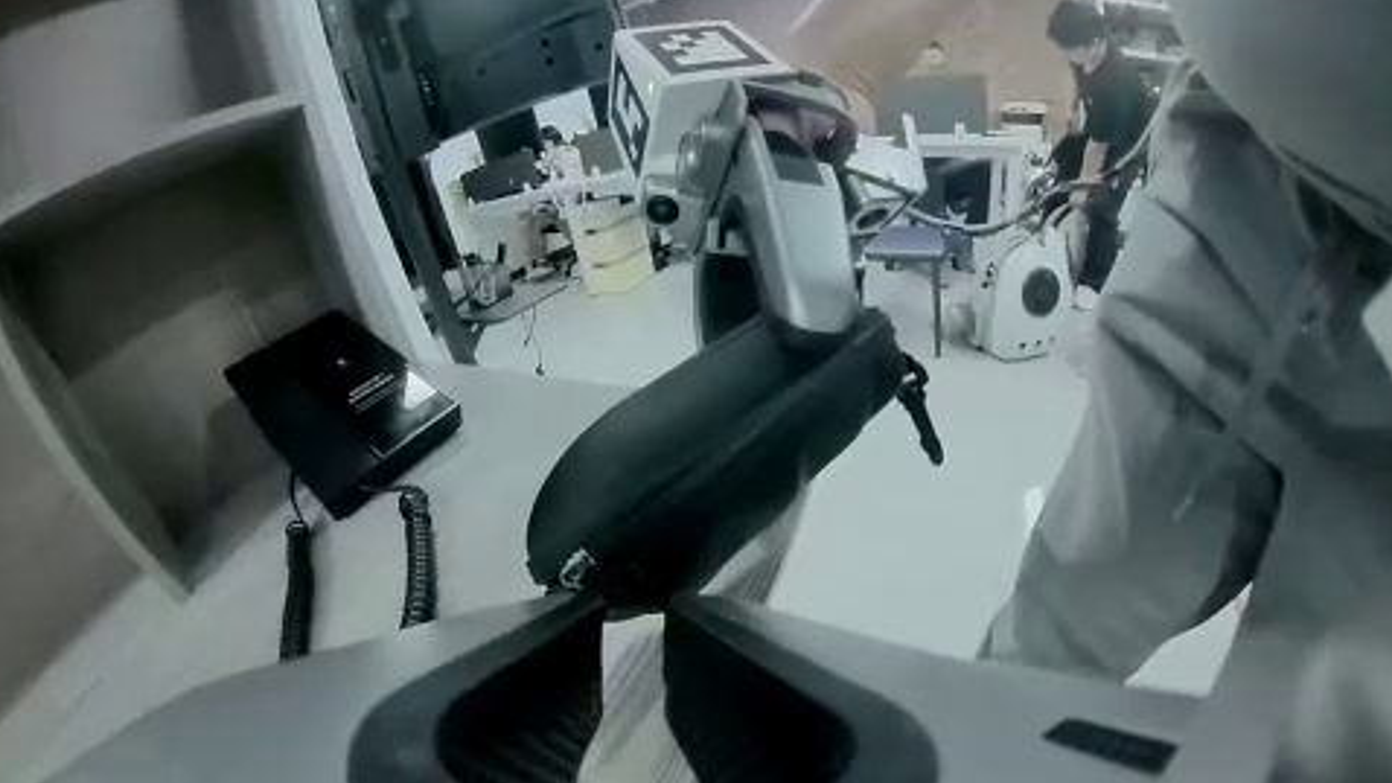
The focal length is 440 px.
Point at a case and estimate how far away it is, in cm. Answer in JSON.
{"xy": [729, 458], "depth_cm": 11.1}
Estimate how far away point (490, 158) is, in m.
2.94
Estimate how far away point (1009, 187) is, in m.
1.65
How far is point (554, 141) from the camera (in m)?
2.73
